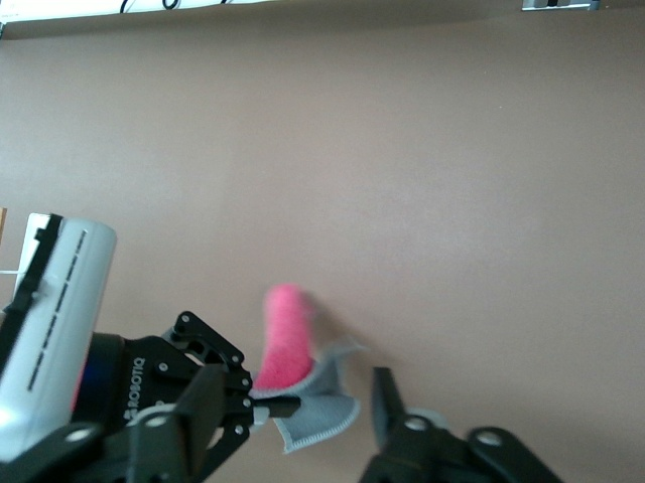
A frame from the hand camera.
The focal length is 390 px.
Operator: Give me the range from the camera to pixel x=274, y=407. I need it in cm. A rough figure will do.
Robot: 28 cm
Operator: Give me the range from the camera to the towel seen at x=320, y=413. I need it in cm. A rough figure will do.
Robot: 31 cm
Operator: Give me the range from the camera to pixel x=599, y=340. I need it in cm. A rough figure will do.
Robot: 41 cm
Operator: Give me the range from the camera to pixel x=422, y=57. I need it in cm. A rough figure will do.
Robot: 52 cm
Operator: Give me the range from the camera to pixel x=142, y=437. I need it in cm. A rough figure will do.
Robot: 11 cm
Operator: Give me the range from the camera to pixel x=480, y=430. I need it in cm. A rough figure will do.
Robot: 11 cm
